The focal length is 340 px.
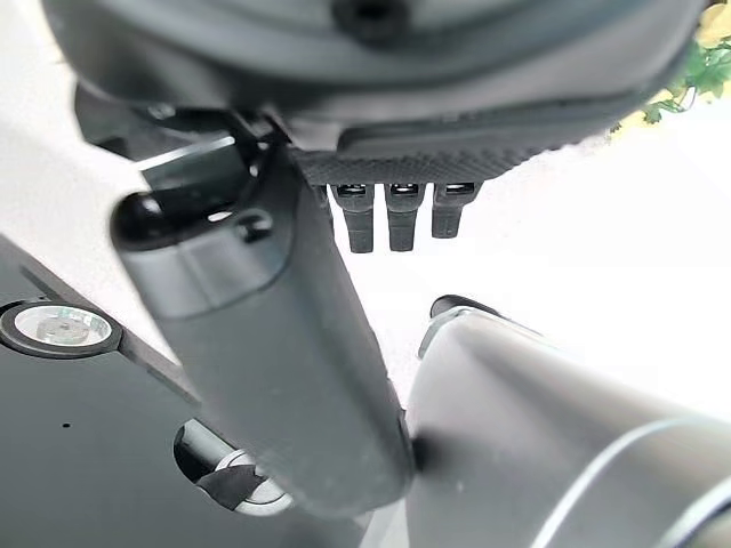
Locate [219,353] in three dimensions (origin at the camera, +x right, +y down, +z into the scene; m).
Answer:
(-0.027, 0.014, 0.065)

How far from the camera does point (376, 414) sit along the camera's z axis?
9.0cm

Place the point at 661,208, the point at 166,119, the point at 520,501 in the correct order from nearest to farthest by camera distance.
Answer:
the point at 166,119
the point at 520,501
the point at 661,208

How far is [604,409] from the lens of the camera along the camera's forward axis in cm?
8.6

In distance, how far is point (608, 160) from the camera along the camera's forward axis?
449mm

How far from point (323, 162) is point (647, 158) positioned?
1.729 feet

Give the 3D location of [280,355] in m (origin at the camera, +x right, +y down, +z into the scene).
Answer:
(-0.016, 0.015, 0.069)

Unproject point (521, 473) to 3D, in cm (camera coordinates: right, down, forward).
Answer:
(3.9, 4.7, 8.4)

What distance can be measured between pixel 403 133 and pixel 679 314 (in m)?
0.57

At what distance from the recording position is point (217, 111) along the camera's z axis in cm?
5.8

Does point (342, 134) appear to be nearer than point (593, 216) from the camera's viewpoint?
Yes

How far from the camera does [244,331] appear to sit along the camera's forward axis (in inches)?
2.49

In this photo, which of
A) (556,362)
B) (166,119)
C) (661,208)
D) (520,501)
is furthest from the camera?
(661,208)

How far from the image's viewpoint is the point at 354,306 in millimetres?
82

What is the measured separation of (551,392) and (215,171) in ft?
0.34

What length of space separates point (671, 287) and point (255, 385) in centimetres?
57.0

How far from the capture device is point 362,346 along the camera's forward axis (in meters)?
0.08

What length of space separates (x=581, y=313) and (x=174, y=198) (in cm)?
53.3

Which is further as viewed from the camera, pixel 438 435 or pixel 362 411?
pixel 438 435

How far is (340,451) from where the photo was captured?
8.6 centimetres

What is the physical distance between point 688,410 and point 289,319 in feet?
0.33

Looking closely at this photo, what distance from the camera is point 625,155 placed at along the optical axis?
443mm

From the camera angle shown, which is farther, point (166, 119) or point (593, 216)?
point (593, 216)
